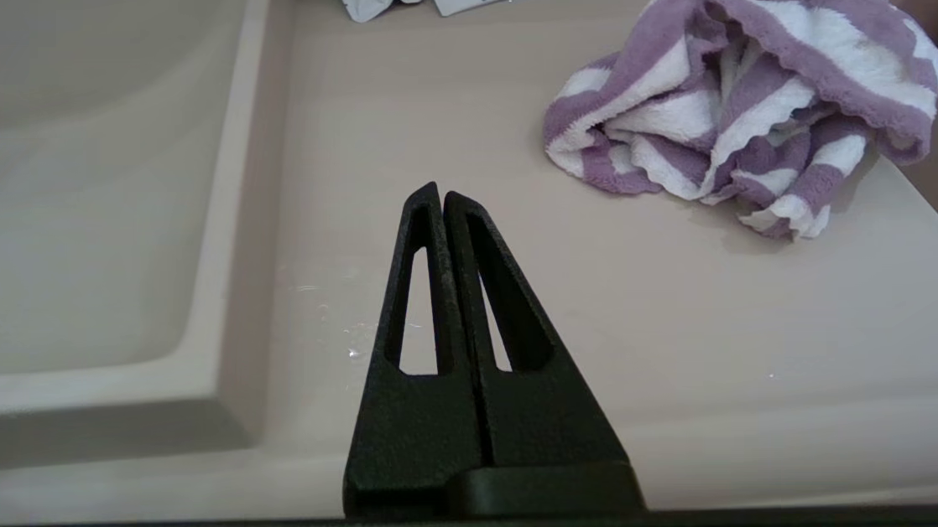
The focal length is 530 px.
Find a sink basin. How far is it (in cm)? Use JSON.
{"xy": [75, 75], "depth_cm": 40.3}
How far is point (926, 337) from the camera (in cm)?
24.6
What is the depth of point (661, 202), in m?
0.30
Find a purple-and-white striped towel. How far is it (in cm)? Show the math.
Location: (772, 69)
Edge pixels: (648, 4), (834, 193)
Size in the image = √((834 − 648)² + (193 − 4)²) = 265 px
True size ≈ 13.2 cm
Distance = focal length × true size ÷ size in the image = 530 × 13.2 ÷ 265 = 26.4 cm
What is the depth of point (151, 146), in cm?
37.5
